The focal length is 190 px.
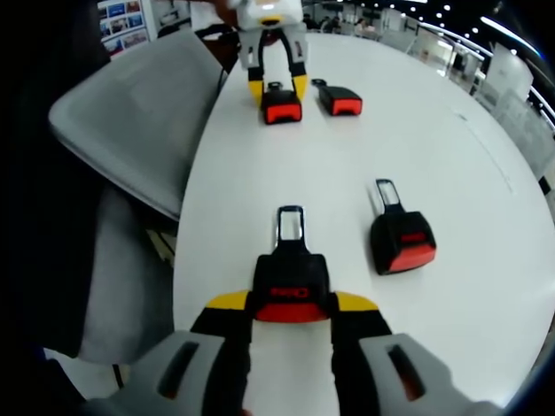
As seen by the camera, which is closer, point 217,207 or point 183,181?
point 217,207

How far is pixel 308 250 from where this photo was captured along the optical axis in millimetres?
143

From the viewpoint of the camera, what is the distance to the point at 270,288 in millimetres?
110

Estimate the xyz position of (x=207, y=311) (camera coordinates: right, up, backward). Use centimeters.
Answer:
(-3.6, -5.1, -7.9)

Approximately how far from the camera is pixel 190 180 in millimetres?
195

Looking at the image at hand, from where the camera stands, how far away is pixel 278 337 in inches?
4.33

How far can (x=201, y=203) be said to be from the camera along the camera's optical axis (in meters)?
0.177

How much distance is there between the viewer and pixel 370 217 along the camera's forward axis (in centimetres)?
15.2

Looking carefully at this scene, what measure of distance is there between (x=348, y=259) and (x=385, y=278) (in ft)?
0.115

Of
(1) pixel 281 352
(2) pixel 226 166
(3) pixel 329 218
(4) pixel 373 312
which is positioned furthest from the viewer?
(2) pixel 226 166

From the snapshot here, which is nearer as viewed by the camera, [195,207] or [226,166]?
[195,207]

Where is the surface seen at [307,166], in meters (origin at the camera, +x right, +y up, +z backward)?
(0.030, 0.043, -0.188)

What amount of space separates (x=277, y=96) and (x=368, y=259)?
0.230 metres

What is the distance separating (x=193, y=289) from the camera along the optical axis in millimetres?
133

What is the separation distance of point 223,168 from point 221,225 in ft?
0.230

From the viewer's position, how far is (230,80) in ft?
1.199

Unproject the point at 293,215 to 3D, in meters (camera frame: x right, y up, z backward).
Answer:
(0.014, -0.006, -0.160)

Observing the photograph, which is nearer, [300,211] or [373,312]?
[373,312]

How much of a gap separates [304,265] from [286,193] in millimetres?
75

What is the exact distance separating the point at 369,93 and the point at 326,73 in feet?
0.421

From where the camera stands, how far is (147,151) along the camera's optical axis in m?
0.173

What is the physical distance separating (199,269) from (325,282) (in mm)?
102

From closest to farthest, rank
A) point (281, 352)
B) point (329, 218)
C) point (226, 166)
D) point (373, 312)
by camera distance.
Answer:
1. point (373, 312)
2. point (281, 352)
3. point (329, 218)
4. point (226, 166)
